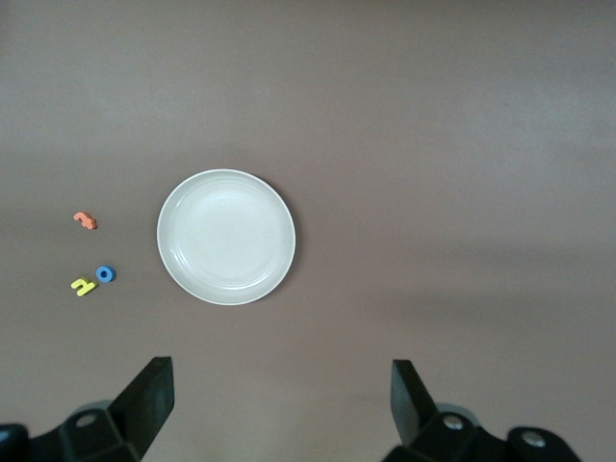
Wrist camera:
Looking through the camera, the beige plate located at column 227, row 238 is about fifty-five centimetres away.
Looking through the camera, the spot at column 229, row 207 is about fifty-four centimetres away.
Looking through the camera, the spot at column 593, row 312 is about fifty-five centimetres away.
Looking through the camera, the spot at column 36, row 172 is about fifty-five centimetres away.
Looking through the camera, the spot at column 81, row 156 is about fifty-four centimetres away.
